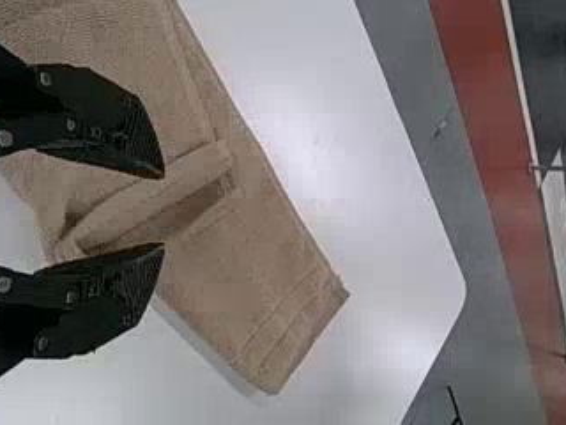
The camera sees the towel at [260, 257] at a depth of 40.4 cm.
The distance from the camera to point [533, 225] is 309.9 cm.
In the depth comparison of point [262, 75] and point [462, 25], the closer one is point [262, 75].
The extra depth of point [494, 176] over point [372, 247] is 205.0 cm.
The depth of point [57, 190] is 26.1 cm.
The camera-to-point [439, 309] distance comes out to 67.0 cm.
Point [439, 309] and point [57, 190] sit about 62.2 cm from each other.
